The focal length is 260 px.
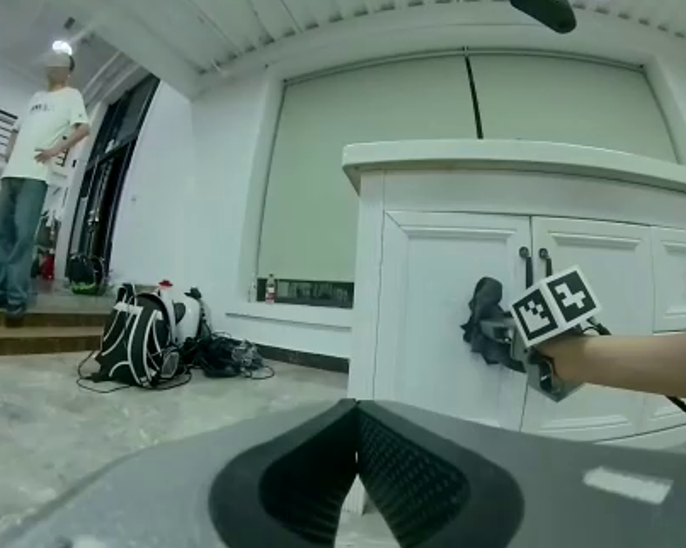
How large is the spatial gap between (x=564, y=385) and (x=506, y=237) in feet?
0.89

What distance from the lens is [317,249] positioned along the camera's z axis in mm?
1818

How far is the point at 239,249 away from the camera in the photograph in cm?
186.7

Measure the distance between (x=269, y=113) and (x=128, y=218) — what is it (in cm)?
213.6

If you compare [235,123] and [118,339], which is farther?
[235,123]

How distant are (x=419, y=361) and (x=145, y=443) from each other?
78.2 cm

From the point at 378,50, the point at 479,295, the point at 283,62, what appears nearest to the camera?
the point at 479,295

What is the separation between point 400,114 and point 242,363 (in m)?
2.02

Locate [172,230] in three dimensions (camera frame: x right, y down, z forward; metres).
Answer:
(-1.623, -0.415, 2.180)

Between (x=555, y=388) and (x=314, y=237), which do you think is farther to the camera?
(x=314, y=237)

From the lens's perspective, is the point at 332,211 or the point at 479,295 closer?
the point at 479,295

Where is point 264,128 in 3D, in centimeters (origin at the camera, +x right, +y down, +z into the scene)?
(-68.5, -126.8, 201.3)

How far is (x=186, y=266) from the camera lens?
2.05 meters

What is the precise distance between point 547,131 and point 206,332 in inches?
109.52

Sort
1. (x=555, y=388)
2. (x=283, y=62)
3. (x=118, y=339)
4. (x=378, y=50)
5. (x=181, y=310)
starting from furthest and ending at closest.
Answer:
(x=283, y=62)
(x=378, y=50)
(x=181, y=310)
(x=118, y=339)
(x=555, y=388)

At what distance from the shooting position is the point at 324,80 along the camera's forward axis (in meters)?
2.02

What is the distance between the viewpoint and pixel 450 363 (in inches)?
16.71

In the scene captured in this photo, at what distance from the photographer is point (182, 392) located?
0.95m

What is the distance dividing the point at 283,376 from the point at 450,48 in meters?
2.74

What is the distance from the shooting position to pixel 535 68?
1383mm

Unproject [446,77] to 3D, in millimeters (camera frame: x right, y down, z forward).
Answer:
(806, -1552, 1636)

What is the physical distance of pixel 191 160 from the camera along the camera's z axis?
222.0 cm

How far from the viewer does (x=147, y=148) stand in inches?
102.90
